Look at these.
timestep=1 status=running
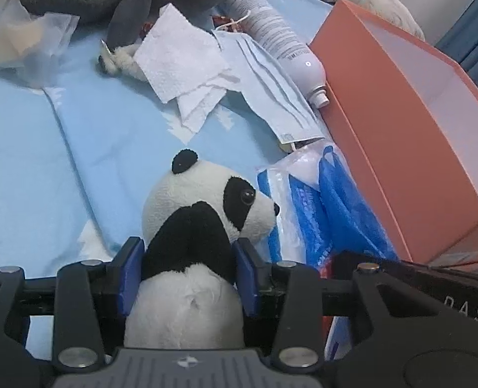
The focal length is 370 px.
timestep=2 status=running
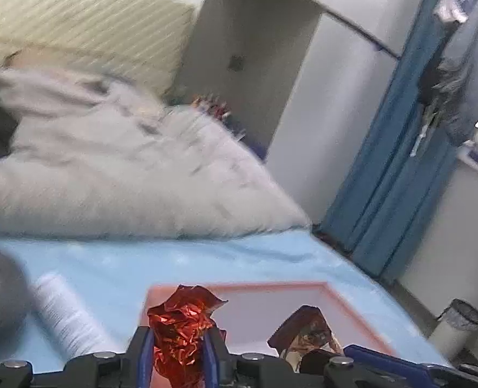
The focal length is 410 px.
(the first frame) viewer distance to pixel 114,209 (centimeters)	25.0
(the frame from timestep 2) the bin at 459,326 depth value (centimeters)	185.7
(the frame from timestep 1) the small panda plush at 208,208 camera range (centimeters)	15.4
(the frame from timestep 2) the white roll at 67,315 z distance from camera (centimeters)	44.8
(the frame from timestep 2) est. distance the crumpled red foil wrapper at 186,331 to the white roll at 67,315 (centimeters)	36.5
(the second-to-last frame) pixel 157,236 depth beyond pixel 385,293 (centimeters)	4.8
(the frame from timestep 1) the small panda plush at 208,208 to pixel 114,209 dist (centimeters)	12.0
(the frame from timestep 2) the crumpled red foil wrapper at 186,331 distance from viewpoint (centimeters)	15.0
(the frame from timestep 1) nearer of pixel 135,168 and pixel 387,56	pixel 135,168
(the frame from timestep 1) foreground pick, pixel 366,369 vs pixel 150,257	pixel 366,369
